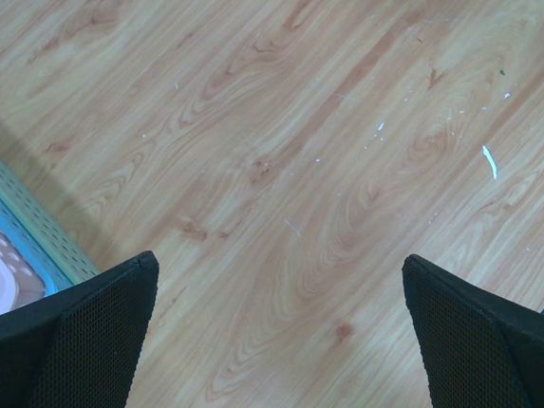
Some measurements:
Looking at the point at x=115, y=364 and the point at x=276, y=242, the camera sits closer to the point at x=115, y=364.
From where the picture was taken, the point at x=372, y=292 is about 363 millimetres away.
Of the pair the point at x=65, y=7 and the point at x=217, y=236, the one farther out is the point at x=65, y=7.
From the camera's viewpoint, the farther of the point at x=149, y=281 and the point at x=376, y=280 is the point at x=376, y=280.
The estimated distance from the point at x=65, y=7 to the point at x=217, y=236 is 343 millimetres.
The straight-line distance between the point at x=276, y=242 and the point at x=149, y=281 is 249 millimetres.
